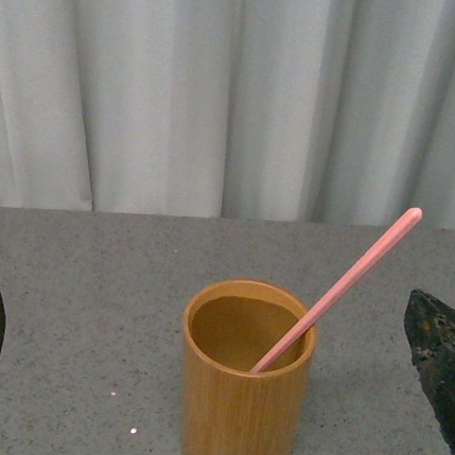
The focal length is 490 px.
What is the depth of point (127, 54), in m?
0.560
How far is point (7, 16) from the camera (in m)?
0.512
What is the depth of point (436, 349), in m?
0.089
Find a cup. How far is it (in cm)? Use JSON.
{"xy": [241, 416], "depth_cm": 29.5}
